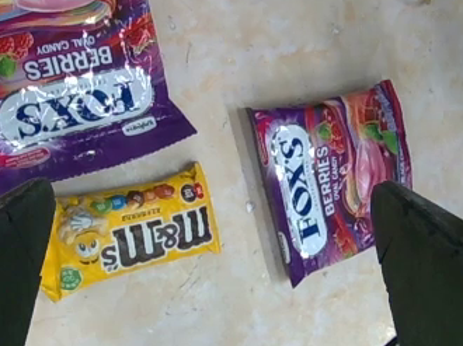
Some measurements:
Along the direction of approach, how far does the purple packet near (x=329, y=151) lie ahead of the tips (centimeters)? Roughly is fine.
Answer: Looks like 17 cm.
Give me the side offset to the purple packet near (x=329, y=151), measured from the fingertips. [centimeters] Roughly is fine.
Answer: From here, 9 cm to the right.
